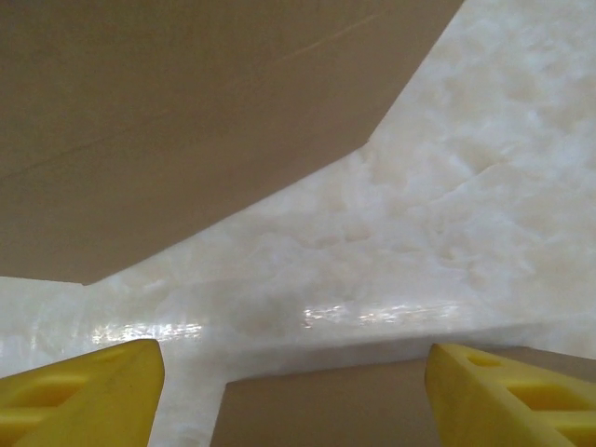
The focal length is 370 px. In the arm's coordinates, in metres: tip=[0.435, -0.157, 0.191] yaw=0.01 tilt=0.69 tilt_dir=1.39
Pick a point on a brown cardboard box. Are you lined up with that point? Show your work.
Brown cardboard box: at (154, 115)
Going straight down, the gripper lands at: (255, 326)
Offset right in the picture ~ -0.042 m
Offset up in the picture ~ 0.068 m
Picture right, in the arm's axes = (cos(yaw), sin(yaw)) = (cos(0.01), sin(0.01)) = (1.000, 0.010)
Picture up, in the arm's axes = (-sin(yaw), cos(yaw)) = (-0.010, 1.000)
Move = offset right * picture right + offset up * picture up = -0.042 * (1.000, 0.010) + 0.068 * (-0.010, 1.000) = (-0.043, 0.068) m
Target = tip + move = (0.435, -0.157) + (-0.043, 0.068) = (0.392, -0.089) m
Distance to move = sqrt((-0.043)**2 + 0.068**2) = 0.080 m
Lined up (within 0.02 m)? 0.080 >= 0.02, so no
